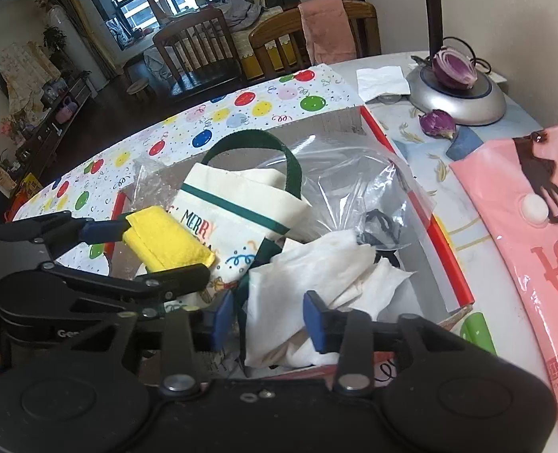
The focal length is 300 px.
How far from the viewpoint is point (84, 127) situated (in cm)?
287.4

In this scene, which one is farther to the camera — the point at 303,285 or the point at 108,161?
the point at 108,161

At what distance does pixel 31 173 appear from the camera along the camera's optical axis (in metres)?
1.965

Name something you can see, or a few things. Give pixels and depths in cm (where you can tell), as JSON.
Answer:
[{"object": "clear plastic bag", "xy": [354, 191]}, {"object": "pink bag", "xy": [545, 251]}, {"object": "purple onion", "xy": [453, 68], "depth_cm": 31.4}]

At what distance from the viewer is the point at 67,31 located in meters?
2.732

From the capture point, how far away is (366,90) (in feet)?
1.405

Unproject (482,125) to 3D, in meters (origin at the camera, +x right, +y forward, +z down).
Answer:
(0.293, 0.334, -0.145)

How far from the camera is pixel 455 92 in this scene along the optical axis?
13.37 inches

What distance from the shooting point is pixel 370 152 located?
0.225 meters

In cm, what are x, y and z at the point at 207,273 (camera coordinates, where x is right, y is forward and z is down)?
(-4.4, 17.8, 2.9)

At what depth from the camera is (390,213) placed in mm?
200

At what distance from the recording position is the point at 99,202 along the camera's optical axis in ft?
1.575

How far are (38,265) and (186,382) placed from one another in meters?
0.132

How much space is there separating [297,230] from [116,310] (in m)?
0.124

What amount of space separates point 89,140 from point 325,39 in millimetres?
2729

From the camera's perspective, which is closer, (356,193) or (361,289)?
(361,289)

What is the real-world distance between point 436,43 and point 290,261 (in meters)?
0.435
